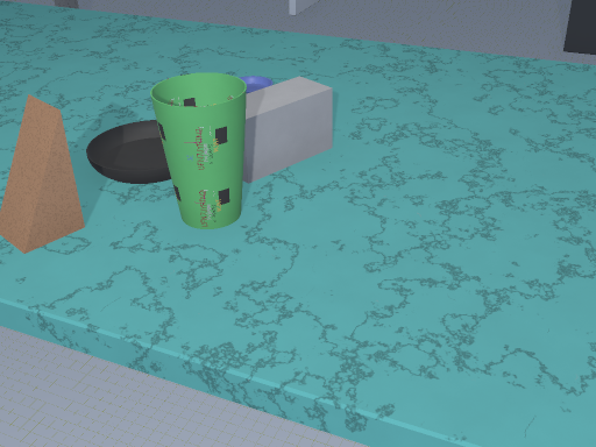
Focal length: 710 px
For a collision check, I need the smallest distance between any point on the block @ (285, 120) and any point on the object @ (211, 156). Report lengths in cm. 2.9 cm.
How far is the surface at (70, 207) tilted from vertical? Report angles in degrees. 0 degrees.
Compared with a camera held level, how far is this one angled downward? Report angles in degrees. 31 degrees.
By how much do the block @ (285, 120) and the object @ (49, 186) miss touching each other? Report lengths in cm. 15.5 cm.
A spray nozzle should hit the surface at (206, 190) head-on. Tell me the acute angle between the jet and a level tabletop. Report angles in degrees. 6 degrees.
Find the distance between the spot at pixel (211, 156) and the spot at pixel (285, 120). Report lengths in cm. 13.9 cm.
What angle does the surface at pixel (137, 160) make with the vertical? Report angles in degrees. 90 degrees.
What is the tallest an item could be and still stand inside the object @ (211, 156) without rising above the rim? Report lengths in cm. 11.4 cm.
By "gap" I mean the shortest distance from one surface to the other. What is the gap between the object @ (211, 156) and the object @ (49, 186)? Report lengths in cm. 7.3 cm.
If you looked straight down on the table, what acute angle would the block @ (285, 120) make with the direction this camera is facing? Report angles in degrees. 49 degrees.
